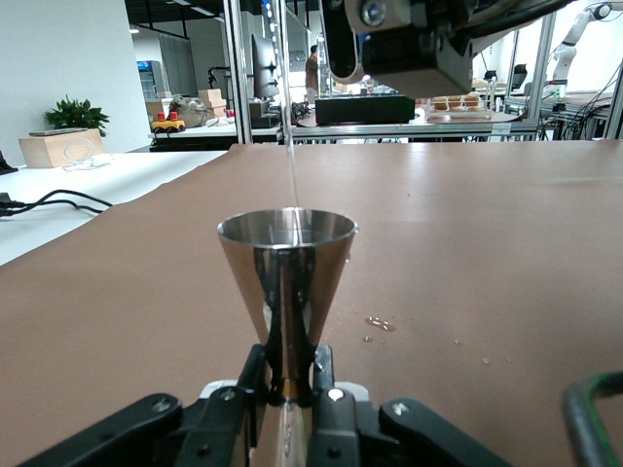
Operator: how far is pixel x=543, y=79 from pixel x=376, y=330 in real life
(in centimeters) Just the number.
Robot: 180
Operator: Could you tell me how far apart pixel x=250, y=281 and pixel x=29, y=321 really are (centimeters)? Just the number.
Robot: 35
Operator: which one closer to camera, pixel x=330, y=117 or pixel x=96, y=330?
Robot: pixel x=96, y=330
